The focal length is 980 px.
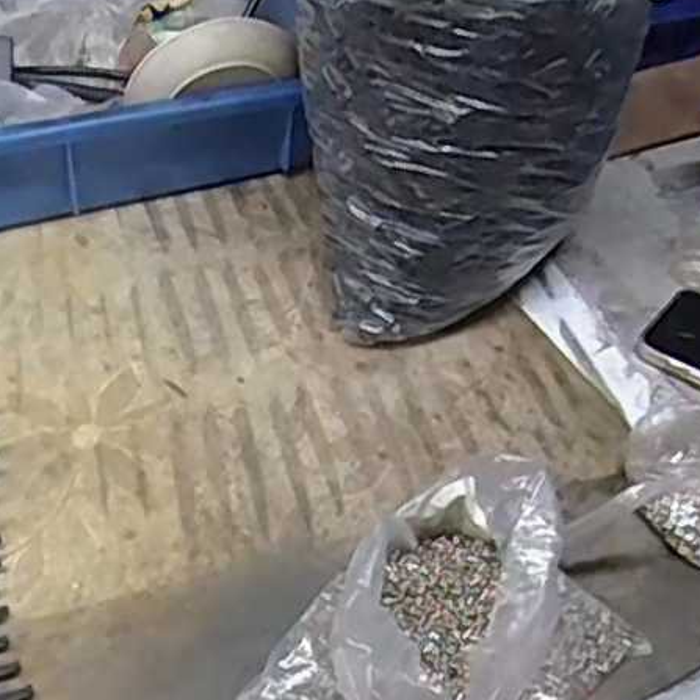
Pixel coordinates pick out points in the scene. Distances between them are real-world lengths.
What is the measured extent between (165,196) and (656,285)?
32.5cm

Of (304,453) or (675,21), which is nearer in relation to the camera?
(304,453)

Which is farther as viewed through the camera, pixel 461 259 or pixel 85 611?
pixel 461 259

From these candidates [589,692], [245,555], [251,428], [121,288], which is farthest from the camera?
[121,288]

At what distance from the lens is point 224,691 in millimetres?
416

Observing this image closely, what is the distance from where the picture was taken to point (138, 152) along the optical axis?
1.984 feet

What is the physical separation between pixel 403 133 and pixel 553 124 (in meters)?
0.07

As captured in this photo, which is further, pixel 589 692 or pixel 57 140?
pixel 57 140

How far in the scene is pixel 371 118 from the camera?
0.51 meters

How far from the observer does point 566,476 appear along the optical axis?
0.51 m

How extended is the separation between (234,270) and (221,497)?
0.17m

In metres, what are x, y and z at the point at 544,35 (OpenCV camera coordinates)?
(0.090, -0.146, 0.457)

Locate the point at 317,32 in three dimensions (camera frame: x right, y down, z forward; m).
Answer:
(-0.017, -0.166, 0.510)

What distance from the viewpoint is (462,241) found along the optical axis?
52.4 centimetres

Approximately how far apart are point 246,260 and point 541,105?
8.59 inches

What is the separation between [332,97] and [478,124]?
82mm

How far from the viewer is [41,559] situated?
1.485 ft

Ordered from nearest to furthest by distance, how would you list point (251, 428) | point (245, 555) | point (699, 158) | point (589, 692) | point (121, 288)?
point (589, 692)
point (245, 555)
point (251, 428)
point (121, 288)
point (699, 158)

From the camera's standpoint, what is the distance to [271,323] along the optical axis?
581 millimetres

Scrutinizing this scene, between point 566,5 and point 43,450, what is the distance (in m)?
0.33

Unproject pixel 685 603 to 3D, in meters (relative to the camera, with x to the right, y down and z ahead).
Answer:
(0.153, 0.116, 0.459)

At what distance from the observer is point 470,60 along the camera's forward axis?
461mm

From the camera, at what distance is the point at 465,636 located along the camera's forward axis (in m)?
0.43
